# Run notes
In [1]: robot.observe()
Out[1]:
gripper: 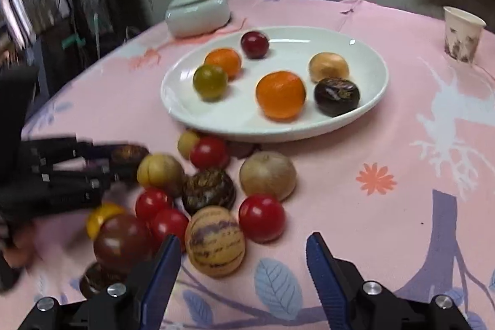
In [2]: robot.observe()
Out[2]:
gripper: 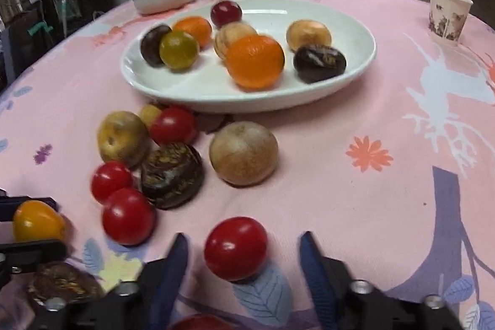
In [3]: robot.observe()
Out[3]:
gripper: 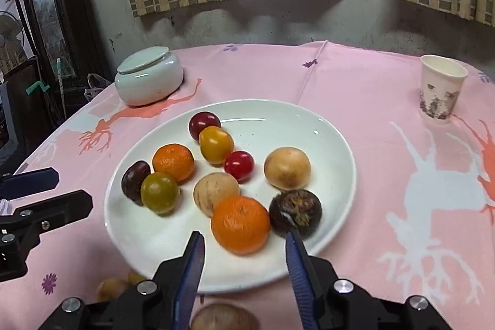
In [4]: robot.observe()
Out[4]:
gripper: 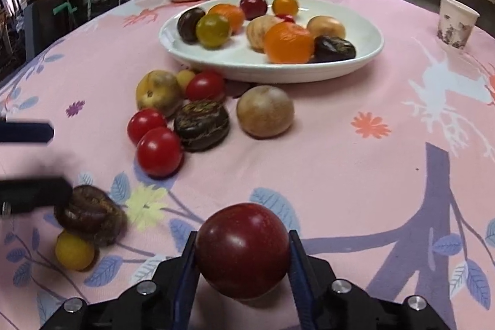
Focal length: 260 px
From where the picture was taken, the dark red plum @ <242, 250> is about nine centimetres away.
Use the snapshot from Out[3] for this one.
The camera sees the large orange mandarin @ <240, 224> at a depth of nineteen centimetres.
